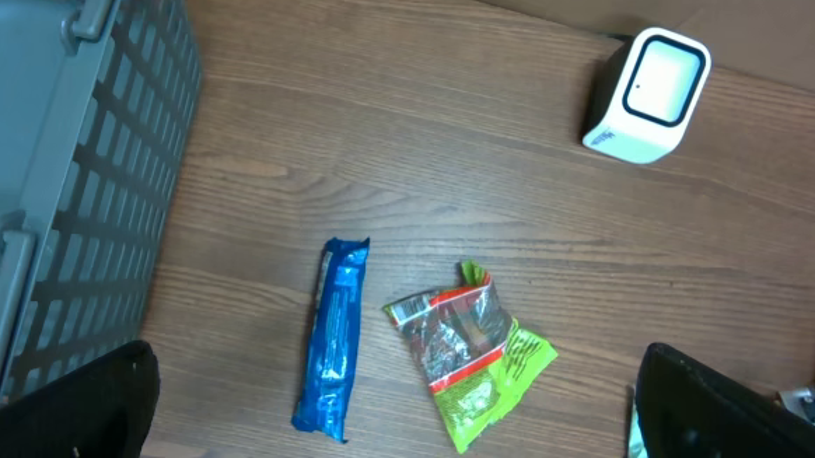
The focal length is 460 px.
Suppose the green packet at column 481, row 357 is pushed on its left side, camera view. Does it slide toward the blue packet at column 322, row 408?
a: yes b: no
b
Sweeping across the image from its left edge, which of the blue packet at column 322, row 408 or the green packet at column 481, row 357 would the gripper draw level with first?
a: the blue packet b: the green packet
a
